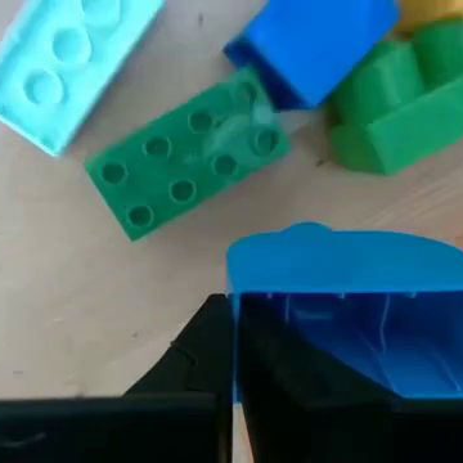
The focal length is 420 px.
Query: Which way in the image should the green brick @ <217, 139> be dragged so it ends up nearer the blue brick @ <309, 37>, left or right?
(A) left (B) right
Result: B
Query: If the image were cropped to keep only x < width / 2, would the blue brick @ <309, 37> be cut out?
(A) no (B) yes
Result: B
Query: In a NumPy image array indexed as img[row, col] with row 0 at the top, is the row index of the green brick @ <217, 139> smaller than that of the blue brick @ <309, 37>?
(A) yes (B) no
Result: B
